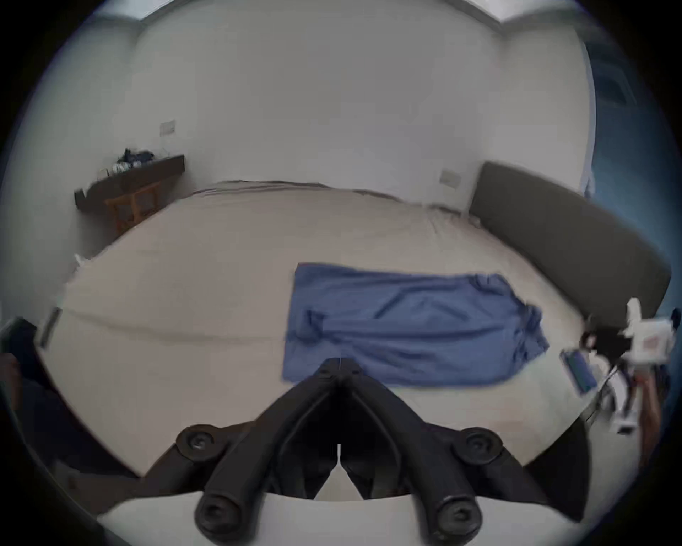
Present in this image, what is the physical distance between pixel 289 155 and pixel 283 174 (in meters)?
0.139

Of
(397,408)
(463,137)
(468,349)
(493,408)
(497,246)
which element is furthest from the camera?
(463,137)

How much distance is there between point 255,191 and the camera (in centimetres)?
112.2

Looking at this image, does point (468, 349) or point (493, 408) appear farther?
point (468, 349)

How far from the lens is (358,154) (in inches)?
47.12

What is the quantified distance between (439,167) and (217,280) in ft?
4.964

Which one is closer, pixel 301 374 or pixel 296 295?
pixel 301 374

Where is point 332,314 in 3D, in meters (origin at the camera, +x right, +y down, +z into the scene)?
(-0.017, 0.079, 0.387)

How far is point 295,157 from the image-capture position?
3.909 feet

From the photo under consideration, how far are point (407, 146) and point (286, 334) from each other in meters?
1.390

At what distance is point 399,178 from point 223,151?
1.277 meters

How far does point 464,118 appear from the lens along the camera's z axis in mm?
992

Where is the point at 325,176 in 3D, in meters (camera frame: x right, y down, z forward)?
(-0.105, -0.666, 1.284)

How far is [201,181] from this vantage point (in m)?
1.212

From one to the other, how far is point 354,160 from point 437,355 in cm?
127.8

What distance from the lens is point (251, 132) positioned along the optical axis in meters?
1.060

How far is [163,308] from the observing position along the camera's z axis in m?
0.315

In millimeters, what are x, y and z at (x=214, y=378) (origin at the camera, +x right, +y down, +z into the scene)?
(-189, 155, 236)

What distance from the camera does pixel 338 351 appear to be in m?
0.319

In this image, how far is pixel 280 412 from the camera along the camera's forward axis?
6.2 centimetres

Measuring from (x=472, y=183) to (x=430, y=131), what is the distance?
542 millimetres

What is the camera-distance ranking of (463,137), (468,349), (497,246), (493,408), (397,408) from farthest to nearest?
(463,137) > (497,246) > (468,349) > (493,408) > (397,408)
